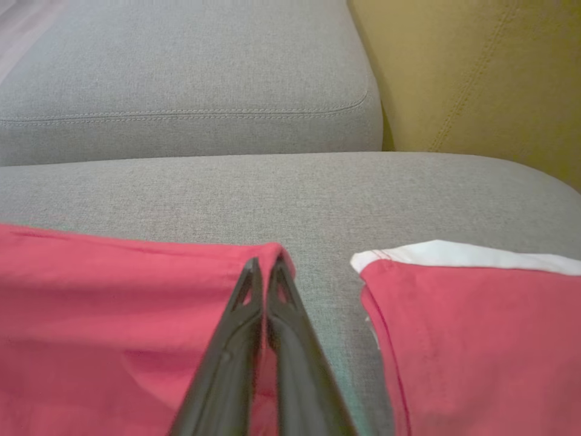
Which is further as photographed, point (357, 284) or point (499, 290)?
point (357, 284)

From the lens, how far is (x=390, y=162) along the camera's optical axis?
0.920 feet

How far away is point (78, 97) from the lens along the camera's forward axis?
0.353m

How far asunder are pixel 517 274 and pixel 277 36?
0.411 metres

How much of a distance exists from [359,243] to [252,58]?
11.82 inches

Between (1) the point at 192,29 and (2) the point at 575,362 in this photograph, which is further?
(1) the point at 192,29

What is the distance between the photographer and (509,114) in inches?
13.70

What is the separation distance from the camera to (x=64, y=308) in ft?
0.405

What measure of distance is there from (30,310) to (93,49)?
1.338 ft

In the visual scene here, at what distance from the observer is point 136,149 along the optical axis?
0.363 m

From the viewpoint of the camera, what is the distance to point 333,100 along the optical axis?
0.377m

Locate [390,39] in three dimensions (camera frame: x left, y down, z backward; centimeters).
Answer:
(-14.3, -25.7, -46.2)

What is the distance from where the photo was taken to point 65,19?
18.24 inches

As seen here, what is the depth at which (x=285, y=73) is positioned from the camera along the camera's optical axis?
0.380m

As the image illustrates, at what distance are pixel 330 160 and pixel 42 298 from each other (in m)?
0.232

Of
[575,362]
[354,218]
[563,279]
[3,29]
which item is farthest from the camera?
[3,29]

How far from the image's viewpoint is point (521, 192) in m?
0.264

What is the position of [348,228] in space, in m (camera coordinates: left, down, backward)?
(-0.040, 0.008, -0.210)

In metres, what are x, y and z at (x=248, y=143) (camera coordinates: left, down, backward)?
(0.052, -0.090, -0.371)

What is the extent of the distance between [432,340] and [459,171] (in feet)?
0.673

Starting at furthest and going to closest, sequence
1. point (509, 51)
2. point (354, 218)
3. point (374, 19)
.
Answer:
point (374, 19)
point (509, 51)
point (354, 218)

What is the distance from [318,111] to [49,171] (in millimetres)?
287

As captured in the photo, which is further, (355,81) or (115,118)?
(355,81)
